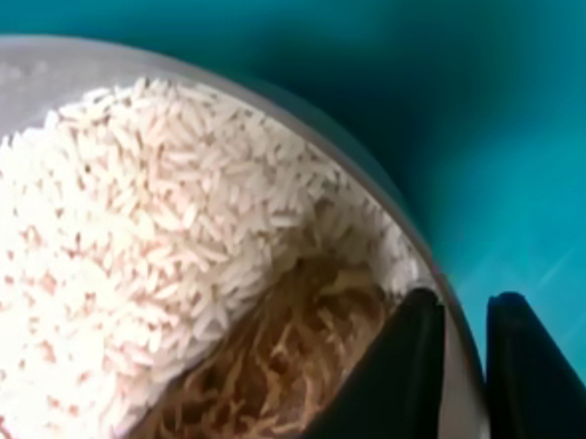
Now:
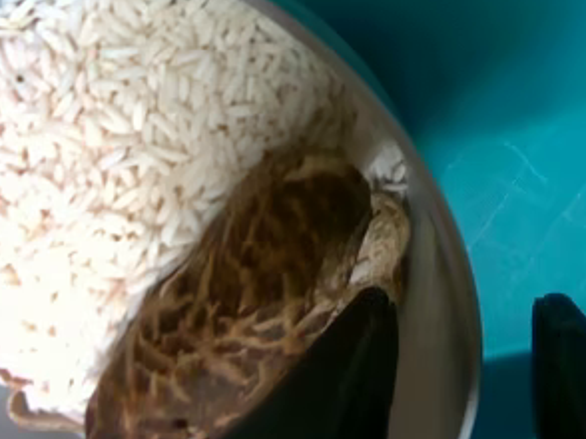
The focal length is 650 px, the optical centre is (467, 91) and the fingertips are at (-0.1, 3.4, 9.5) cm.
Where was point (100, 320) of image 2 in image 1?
[122, 404]
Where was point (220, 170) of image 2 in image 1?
[256, 273]
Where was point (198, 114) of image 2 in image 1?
[243, 220]
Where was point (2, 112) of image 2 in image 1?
[65, 197]
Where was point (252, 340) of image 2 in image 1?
out of view
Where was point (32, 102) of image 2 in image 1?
[94, 191]
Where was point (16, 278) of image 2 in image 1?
[51, 355]
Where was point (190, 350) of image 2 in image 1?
out of view
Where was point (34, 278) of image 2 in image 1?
[68, 356]
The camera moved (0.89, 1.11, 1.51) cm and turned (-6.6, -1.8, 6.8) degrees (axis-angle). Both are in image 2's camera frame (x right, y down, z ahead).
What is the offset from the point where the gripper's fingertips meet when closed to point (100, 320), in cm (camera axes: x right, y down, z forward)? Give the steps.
Match in image 1: (122, 404)
Lens distortion: small
Without the rotation = (122, 404) rotated by (6.6, 1.8, -6.8) degrees = (196, 347)
Disparity in x = 196 - 100 = 96 px
Pixels from centre = 196 - 467 = -271 px
Depth = (focal length * move right - pixels from centre * move ahead) / disparity = (650 * 0.89 - (-271) * 1.51) / 96 = (578.5 - (-409.21)) / 96 = 987.71 / 96 = 10.3 cm
Right of the camera = (x - centre x) * depth / focal length = (100 - 467) * 10.3 / 650 = -5.8 cm
Down from the camera = (y - centre y) * depth / focal length = (320 - 91) * 10.3 / 650 = 3.6 cm
Offset = (right, down, depth) - fingertips = (-5.8, 3.6, 10.3) - (-0.1, 3.4, 9.5) = (-5.7, 0.2, 0.8) cm
Between the fingers? no
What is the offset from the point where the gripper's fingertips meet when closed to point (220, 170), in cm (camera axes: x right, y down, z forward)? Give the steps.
Match in image 1: (256, 273)
Lens distortion: small
Without the rotation = (256, 273) rotated by (6.6, 1.8, -6.8) degrees = (301, 215)
Disparity in x = 301 - 220 = 81 px
Pixels from centre = 301 - 467 = -166 px
Depth = (focal length * move right - pixels from centre * move ahead) / disparity = (650 * 0.89 - (-166) * 1.51) / 81 = (578.5 - (-250.66)) / 81 = 829.16 / 81 = 10.2 cm
Right of the camera = (x - centre x) * depth / focal length = (220 - 467) * 10.2 / 650 = -3.9 cm
Down from the camera = (y - centre y) * depth / focal length = (170 - 91) * 10.2 / 650 = 1.2 cm
Offset = (right, down, depth) - fingertips = (-3.9, 1.2, 10.2) - (-0.1, 3.4, 9.5) = (-3.8, -2.2, 0.7) cm
Between the fingers? no
